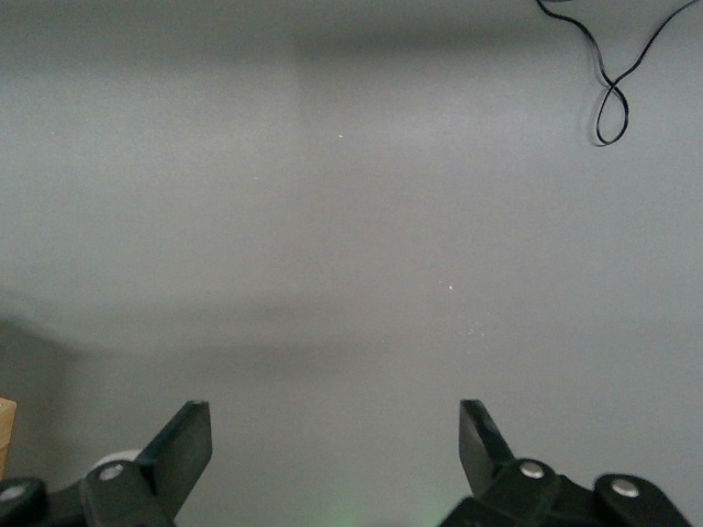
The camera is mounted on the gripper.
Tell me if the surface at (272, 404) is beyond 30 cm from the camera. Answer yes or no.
yes
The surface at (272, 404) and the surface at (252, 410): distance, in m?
Somewhere around 0.035 m.
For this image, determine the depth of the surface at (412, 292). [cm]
The surface at (412, 292) sits about 60.6 cm away.
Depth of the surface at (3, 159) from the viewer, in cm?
Roughly 59.0 cm.
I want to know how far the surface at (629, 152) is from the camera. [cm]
55.4 cm or so.
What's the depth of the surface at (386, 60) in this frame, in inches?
Estimated at 21.4 in.
